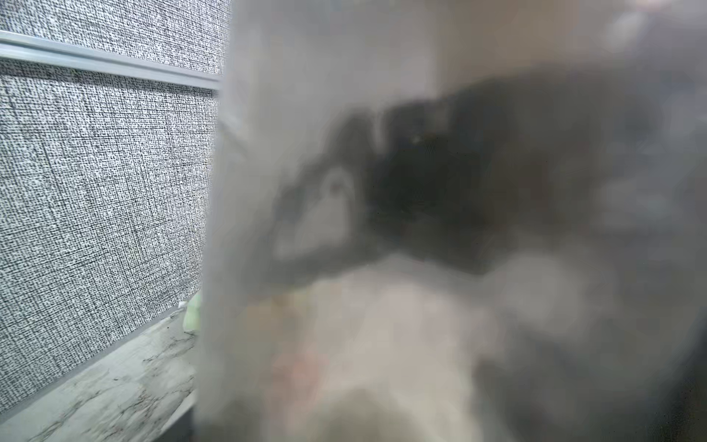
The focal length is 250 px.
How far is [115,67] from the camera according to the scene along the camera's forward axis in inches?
16.06

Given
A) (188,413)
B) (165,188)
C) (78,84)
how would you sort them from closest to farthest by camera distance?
(188,413) → (78,84) → (165,188)

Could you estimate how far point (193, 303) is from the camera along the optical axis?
498 mm

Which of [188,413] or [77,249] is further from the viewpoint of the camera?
[77,249]

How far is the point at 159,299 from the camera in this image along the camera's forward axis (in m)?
0.557

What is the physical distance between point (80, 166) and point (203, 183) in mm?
216

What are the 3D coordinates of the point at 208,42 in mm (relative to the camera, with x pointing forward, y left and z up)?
(561, 349, 391)

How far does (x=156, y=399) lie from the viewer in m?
0.379

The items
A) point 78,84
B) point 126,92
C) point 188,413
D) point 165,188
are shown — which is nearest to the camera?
point 188,413

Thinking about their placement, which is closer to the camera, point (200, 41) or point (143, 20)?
point (143, 20)

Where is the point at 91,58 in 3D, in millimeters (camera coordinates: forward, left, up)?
(383, 420, 244)

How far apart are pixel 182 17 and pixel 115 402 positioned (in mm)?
662

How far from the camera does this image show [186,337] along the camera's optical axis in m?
0.478

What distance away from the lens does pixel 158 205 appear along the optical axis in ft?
1.722

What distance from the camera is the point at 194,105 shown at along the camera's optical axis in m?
0.556

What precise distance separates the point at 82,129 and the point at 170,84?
171 millimetres

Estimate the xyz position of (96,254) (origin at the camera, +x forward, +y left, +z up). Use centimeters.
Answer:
(45.4, 49.0, -4.9)

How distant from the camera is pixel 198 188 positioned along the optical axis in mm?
602

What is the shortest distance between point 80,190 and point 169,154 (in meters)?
0.156

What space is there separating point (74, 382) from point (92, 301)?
133mm

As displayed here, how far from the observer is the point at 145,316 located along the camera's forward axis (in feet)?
1.695

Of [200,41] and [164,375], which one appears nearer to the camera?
[164,375]

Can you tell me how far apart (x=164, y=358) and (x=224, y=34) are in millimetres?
673
